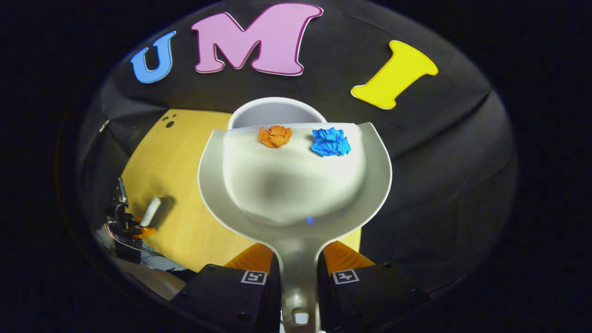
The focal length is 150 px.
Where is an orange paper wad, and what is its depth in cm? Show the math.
Position in the image: (276, 135)
Endpoints: (257, 136), (291, 136)
Size in the image = 291 − 257 = 34 px
Actual size ≈ 4.4 cm
Distance from the camera = focal length × actual size ÷ size in the image = 150 × 4.4 ÷ 34 = 19.4 cm
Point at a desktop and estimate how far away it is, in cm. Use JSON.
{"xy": [185, 185], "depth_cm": 40.3}
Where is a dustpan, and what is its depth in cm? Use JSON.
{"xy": [296, 180], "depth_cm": 17.0}
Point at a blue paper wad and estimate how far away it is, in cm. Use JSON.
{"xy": [329, 141], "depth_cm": 17.1}
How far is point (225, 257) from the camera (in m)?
0.319
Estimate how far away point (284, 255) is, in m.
0.096
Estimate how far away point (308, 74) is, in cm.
32.6
